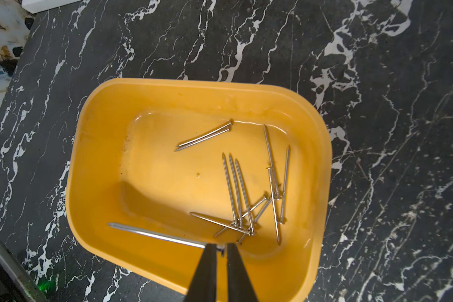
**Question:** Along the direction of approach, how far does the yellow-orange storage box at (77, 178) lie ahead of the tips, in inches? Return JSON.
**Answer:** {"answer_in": 4.3}

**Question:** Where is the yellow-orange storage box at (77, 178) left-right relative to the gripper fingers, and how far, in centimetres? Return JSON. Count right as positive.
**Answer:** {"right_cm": -16.4}

